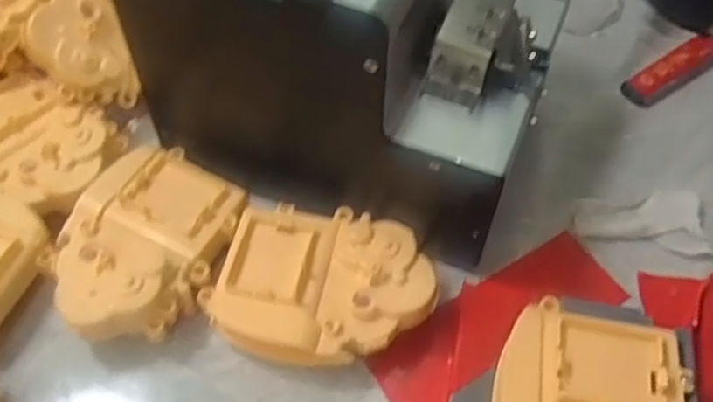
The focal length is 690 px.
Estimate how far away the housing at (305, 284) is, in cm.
32.4
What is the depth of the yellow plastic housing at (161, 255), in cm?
33.8
